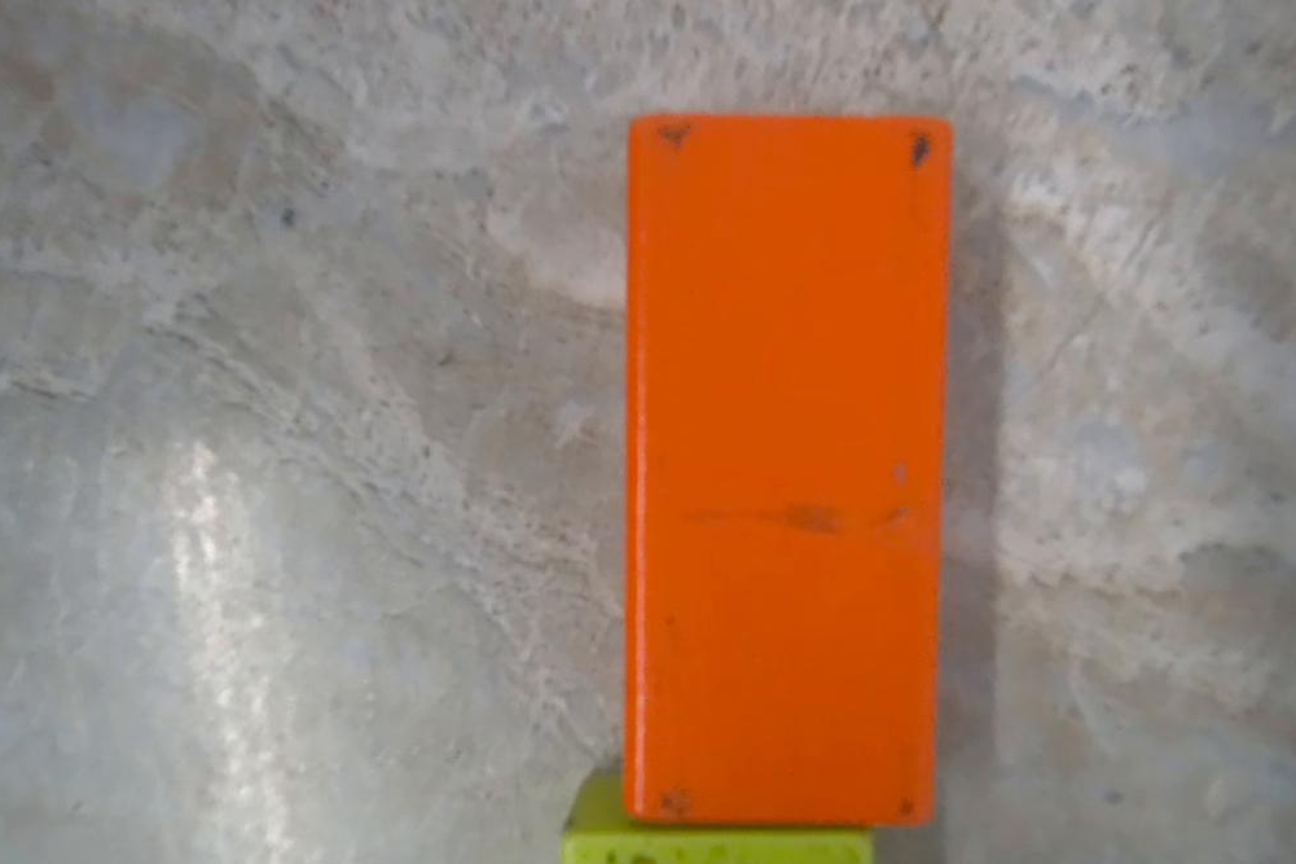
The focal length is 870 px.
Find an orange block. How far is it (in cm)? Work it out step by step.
Location: (789, 219)
Edge pixels: (629, 470), (940, 473)
Span in the image = √((940 - 629)² + (473 - 470)²) = 311 px
Actual span ≈ 2.9 cm
Distance = focal length · actual span / span in the image = 870 · 2.9 / 311 = 8.1 cm
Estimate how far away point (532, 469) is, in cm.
9.5
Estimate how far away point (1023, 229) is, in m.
0.093
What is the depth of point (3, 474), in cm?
9.5
